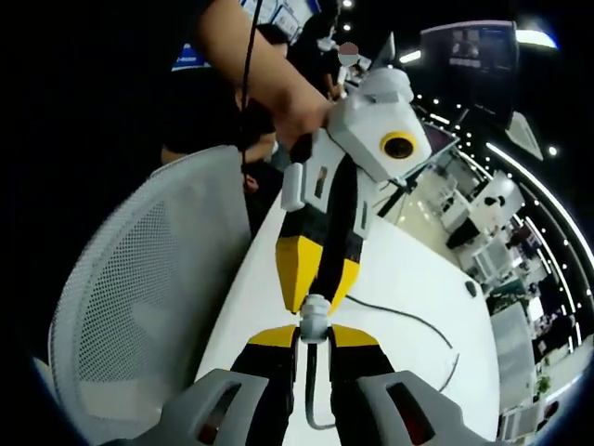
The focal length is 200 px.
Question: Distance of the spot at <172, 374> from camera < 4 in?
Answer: no

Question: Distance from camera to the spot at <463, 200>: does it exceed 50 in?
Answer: yes

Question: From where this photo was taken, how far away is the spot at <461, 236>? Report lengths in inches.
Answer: 104.6 in

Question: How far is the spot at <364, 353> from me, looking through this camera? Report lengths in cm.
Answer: 7.1 cm

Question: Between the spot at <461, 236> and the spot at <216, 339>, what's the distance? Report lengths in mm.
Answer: 3755 mm

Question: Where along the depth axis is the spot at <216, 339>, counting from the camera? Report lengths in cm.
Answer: 22.3 cm

